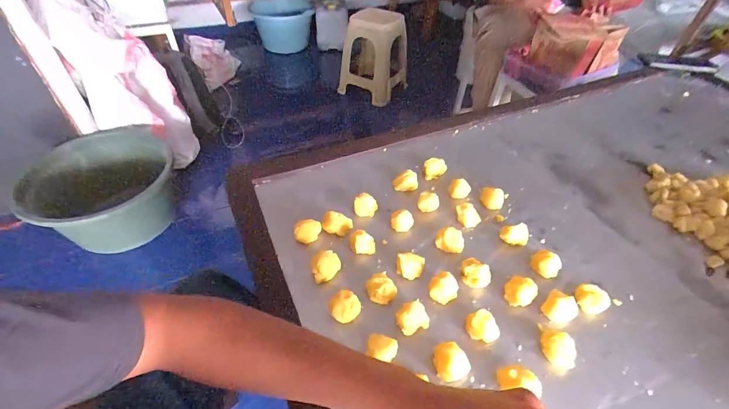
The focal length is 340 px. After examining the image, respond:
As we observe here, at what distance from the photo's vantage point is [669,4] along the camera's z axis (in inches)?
54.77

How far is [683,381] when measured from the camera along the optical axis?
33.5cm

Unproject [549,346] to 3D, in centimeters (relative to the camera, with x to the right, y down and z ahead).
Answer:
(19.3, 14.8, 34.9)

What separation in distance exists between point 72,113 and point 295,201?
127.7 centimetres

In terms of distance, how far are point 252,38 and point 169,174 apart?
1236mm

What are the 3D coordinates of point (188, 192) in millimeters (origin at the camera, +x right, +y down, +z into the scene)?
(-758, -52, 1443)

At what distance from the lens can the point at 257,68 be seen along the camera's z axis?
6.890 ft

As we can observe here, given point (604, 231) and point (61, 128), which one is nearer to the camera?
point (604, 231)

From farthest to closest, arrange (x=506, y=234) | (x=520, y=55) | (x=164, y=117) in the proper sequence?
(x=164, y=117)
(x=520, y=55)
(x=506, y=234)

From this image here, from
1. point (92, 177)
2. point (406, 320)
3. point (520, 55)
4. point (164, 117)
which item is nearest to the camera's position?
point (406, 320)

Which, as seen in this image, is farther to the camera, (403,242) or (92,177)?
(92,177)

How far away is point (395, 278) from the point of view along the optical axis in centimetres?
41.4

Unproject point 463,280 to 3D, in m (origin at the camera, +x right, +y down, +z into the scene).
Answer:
(0.121, 0.093, 0.412)

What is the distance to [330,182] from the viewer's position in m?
0.50

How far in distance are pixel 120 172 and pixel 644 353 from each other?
1607 millimetres

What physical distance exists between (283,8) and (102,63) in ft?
4.34

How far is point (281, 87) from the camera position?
8.372 ft

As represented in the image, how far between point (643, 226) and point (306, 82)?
199.2 cm

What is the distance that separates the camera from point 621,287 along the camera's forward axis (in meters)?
0.41

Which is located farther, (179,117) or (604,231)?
(179,117)

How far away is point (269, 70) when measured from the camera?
7.396 ft

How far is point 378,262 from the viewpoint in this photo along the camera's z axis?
1.393ft

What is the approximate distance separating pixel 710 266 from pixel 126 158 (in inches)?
65.78
